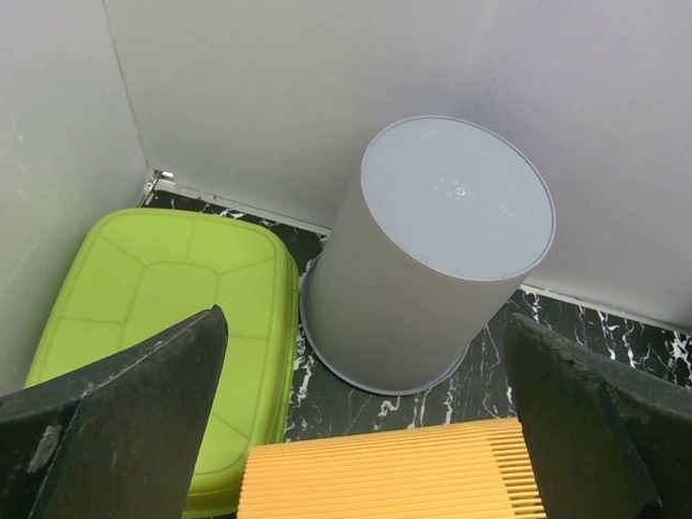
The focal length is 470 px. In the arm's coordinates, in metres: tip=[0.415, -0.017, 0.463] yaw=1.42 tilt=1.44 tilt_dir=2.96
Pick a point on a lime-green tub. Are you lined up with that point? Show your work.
Lime-green tub: at (168, 292)
Spot straight below the gripper: (276, 479)
Gap right in the image ≈ -0.142 m
Gap up in the image ≈ 0.187 m
Image right, in the arm's axes = (cos(yaw), sin(yaw)) = (cos(1.42), sin(1.42)) = (0.150, 0.989)
Image up, in the arm's axes = (-sin(yaw), cos(yaw)) = (-0.989, 0.150)
Move = gap right × image right + gap up × image up = -0.142 × (0.150, 0.989) + 0.187 × (-0.989, 0.150) = (-0.206, -0.112) m
Target = tip + move = (0.415, -0.017) + (-0.206, -0.112) = (0.209, -0.129) m
Length of the move = √((-0.206)² + (-0.112)²) = 0.234 m
Lined up (within 0.02 m)? 0.234 ≥ 0.02, so no
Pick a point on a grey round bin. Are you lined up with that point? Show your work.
Grey round bin: at (427, 249)
Spot straight below the gripper: (276, 479)
Gap right in the image ≈ 0.093 m
Gap up in the image ≈ 0.158 m
Image right, in the arm's axes = (cos(yaw), sin(yaw)) = (cos(1.42), sin(1.42)) = (0.150, 0.989)
Image up, in the arm's axes = (-sin(yaw), cos(yaw)) = (-0.989, 0.150)
Move = gap right × image right + gap up × image up = 0.093 × (0.150, 0.989) + 0.158 × (-0.989, 0.150) = (-0.142, 0.116) m
Target = tip + move = (0.415, -0.017) + (-0.142, 0.116) = (0.273, 0.099) m
Length of the move = √((-0.142)² + 0.116²) = 0.183 m
Lined up (within 0.02 m)? 0.183 ≥ 0.02, so no
